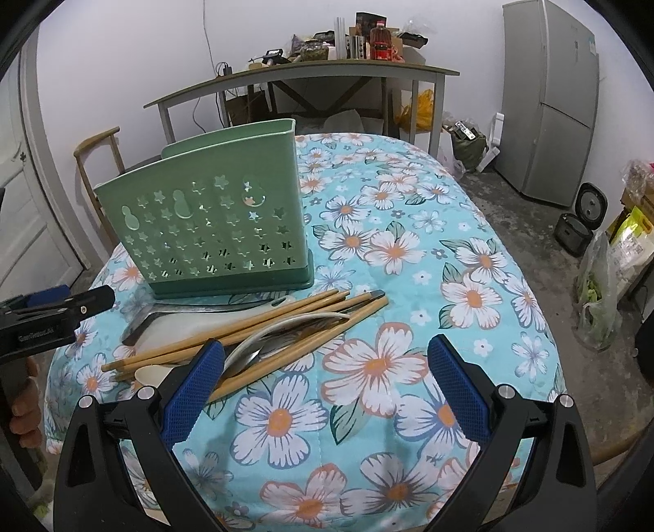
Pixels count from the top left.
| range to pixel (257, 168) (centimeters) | 15 |
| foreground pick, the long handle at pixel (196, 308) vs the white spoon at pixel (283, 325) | white spoon |
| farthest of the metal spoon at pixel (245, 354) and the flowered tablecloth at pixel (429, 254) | flowered tablecloth |
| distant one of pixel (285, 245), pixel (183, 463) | pixel (285, 245) |
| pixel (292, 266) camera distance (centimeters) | 22 |
